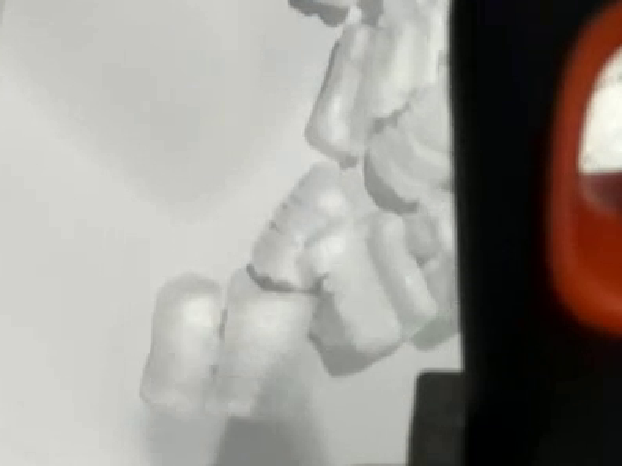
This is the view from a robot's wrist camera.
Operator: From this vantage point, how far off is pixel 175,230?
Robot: 28.3 centimeters.
